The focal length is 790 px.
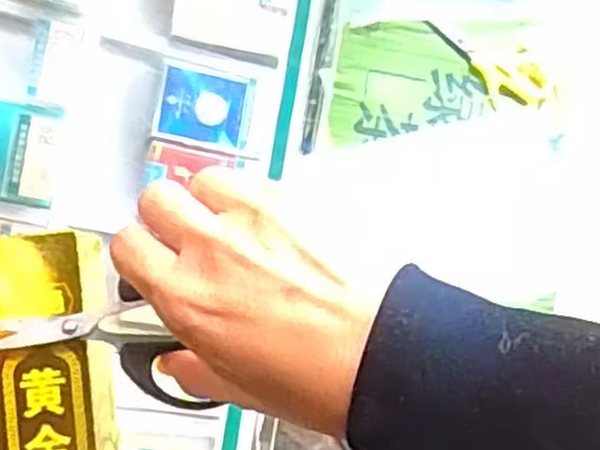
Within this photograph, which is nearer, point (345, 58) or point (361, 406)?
point (361, 406)

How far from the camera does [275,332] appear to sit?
0.260m

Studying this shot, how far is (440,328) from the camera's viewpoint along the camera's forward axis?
0.245m

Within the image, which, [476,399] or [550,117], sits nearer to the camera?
[476,399]

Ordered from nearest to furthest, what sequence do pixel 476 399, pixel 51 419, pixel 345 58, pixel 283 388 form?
pixel 476 399
pixel 283 388
pixel 51 419
pixel 345 58

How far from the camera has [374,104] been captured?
0.611m

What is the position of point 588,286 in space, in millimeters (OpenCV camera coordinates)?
(225, 48, 606)

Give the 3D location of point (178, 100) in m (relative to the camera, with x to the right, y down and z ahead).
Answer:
(-0.085, -0.086, 0.553)

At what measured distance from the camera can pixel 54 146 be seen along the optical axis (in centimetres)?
52.3

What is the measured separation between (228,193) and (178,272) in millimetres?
36

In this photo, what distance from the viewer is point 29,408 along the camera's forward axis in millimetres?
330

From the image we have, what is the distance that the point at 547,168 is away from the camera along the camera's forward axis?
2.050 ft

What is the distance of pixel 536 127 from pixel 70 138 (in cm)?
35.1

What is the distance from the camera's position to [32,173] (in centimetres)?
51.5

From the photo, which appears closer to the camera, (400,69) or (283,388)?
(283,388)

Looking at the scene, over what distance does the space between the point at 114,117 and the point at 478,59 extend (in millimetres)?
279

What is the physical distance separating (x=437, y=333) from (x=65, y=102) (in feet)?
1.195

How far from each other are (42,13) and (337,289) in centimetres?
34.6

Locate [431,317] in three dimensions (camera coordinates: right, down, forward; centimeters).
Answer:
(4.2, 2.9, 24.8)

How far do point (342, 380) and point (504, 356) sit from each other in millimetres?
51

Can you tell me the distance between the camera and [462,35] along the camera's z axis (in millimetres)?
614

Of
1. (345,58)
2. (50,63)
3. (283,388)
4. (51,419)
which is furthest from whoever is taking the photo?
(345,58)

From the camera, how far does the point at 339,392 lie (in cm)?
25.0
